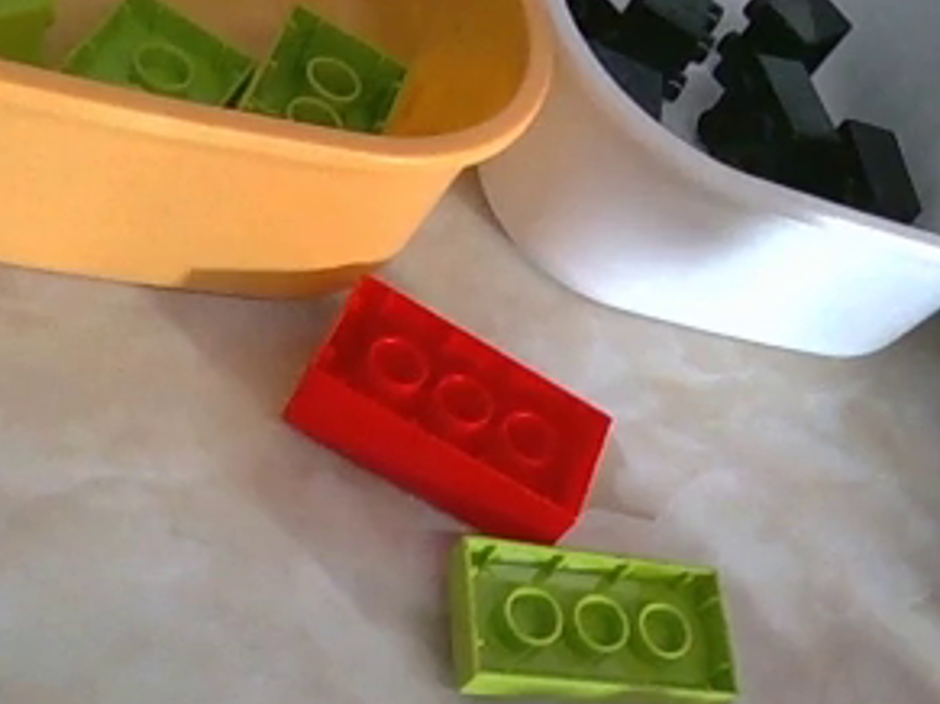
(1) In the picture, would the orange bin located at 56,163 be moved right or left to get to the legos?
Solution: right
(2) Looking from the orange bin located at 56,163 in the image, is the legos up or down?
Solution: down
(3) Does one of the legos have a width larger than 8.5 centimetres? Answer yes or no.
Solution: no
